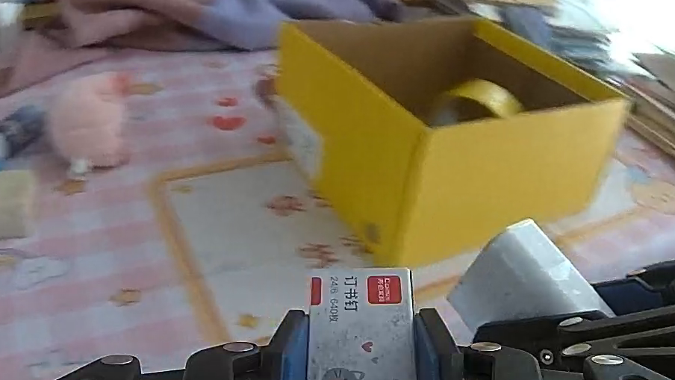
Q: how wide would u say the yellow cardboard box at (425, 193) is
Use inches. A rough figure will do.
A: 12in or so.
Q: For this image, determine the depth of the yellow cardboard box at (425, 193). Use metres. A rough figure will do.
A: Somewhere near 0.37m.
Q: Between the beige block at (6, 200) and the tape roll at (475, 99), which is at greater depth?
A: The tape roll lies farther out.
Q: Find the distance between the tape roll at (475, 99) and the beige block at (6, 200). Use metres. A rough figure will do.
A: Roughly 0.40m.
